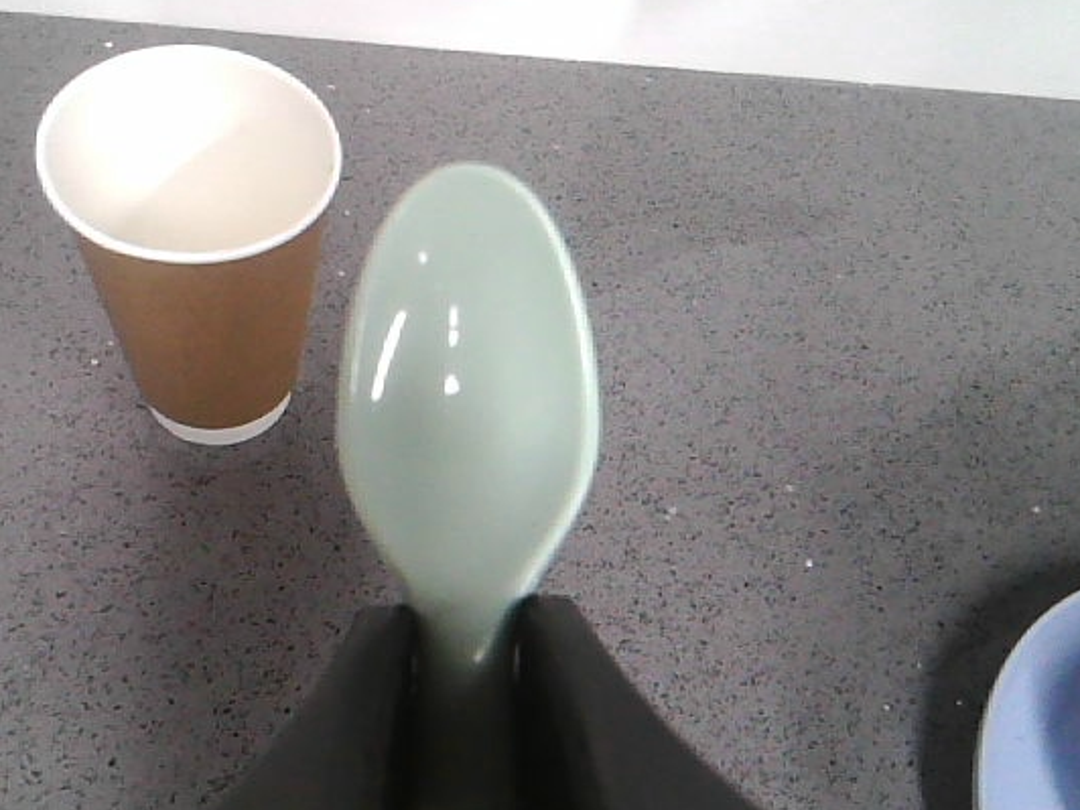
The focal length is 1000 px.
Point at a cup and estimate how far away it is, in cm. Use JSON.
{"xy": [187, 157], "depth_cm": 34.2}
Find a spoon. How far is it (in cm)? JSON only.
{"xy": [467, 439], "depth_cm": 12.4}
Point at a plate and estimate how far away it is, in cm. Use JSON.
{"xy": [1054, 764], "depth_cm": 36.1}
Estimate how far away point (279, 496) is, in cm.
39.1
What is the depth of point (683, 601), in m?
0.39
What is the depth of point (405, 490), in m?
0.12
